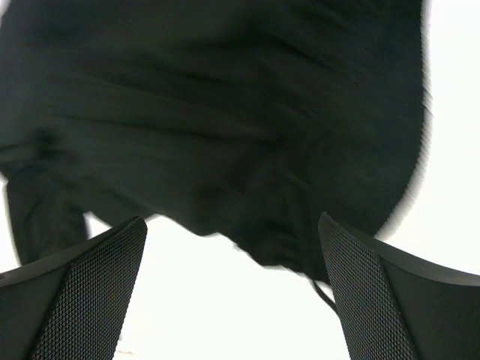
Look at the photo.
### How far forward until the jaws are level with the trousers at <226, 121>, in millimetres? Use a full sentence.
For the fingertips to be even with the trousers at <226, 121>, the arm must advance 119 millimetres.

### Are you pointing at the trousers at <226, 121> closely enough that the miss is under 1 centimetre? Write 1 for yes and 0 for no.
0

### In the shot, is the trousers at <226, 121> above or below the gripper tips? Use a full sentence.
The trousers at <226, 121> appears above the gripper tips in the shot.

